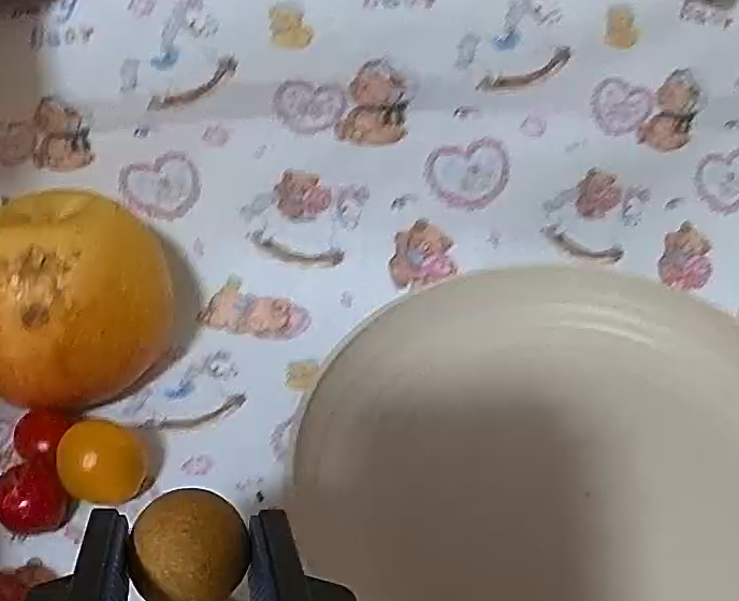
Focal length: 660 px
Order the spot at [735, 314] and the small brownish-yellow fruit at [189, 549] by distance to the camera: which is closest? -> Depth-wise, of the spot at [735, 314] and the small brownish-yellow fruit at [189, 549], the nearer is the small brownish-yellow fruit at [189, 549].
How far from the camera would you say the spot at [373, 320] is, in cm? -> The spot at [373, 320] is at a depth of 23.8 cm.
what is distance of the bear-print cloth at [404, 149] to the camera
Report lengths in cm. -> The depth of the bear-print cloth at [404, 149] is 27.1 cm.
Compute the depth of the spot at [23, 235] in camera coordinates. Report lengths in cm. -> Seen from the camera, the spot at [23, 235] lies at a depth of 20.6 cm.
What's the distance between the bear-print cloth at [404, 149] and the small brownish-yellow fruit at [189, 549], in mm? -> The small brownish-yellow fruit at [189, 549] lies at a distance from the bear-print cloth at [404, 149] of about 202 mm.
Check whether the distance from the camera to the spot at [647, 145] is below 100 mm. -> no
